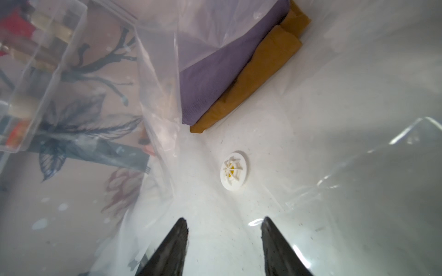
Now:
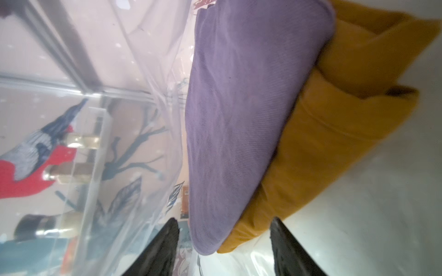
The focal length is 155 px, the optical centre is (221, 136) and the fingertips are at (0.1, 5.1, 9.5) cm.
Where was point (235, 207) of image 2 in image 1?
[220, 87]
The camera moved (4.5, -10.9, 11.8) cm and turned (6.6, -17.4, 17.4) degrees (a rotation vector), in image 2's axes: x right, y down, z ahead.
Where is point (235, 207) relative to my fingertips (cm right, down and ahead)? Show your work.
In image 1: (220, 87)
Lens distortion: small, but non-square pixels can throw off triangulation
Depth by eye ≈ 13.9 cm
Right of the camera ≈ 1.2 cm
Down from the camera ≈ 5.9 cm
From the fingertips = (right, down, depth) - fingertips = (1.2, 5.9, 13.9) - (0.1, 5.1, 9.5) = (1.1, 0.8, 4.4) cm
Between the fingers? no
